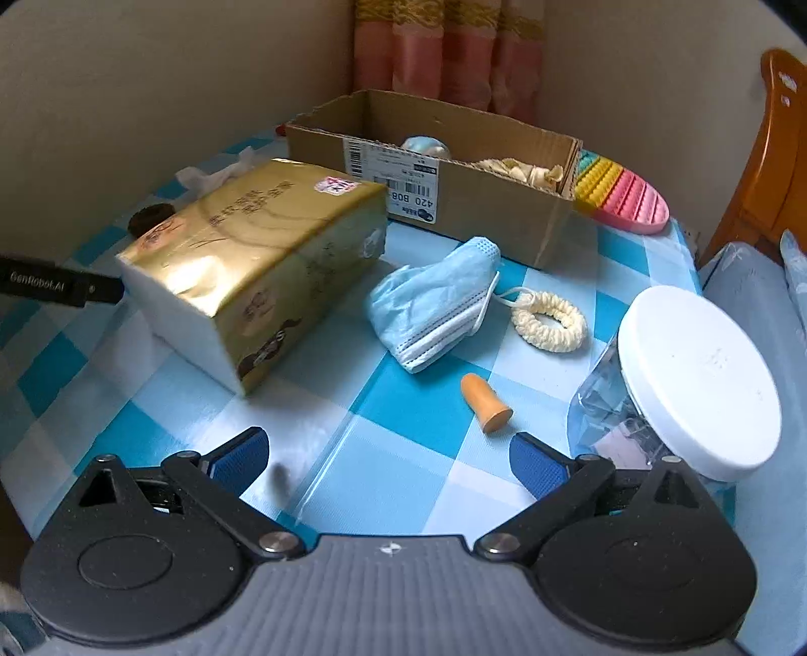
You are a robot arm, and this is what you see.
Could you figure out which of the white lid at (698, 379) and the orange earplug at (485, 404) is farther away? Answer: The orange earplug
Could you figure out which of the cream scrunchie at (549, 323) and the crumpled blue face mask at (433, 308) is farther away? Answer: The cream scrunchie
